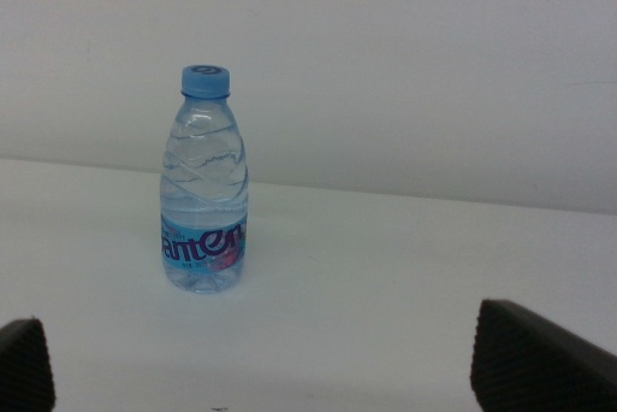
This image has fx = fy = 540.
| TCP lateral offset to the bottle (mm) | left 32 |
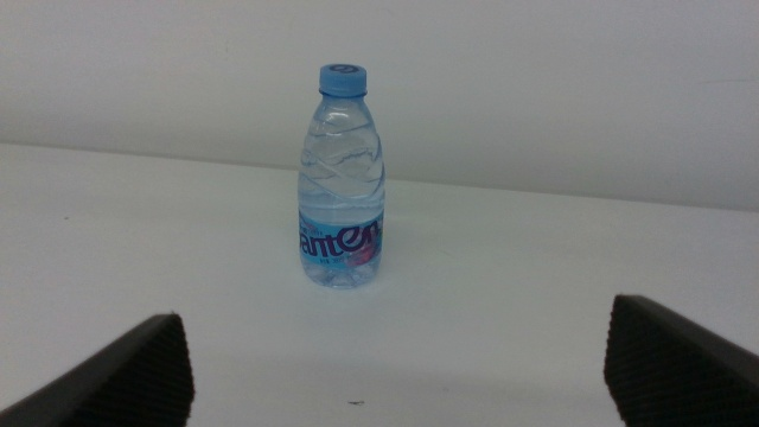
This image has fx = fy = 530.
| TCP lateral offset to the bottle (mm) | left 32 |
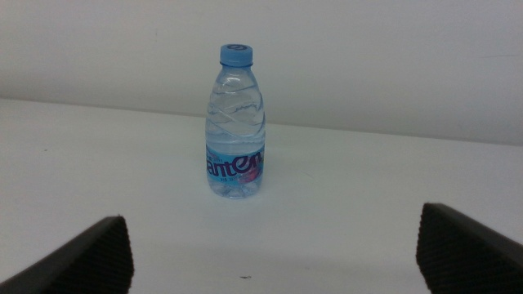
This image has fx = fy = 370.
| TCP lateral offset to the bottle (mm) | left 32 |
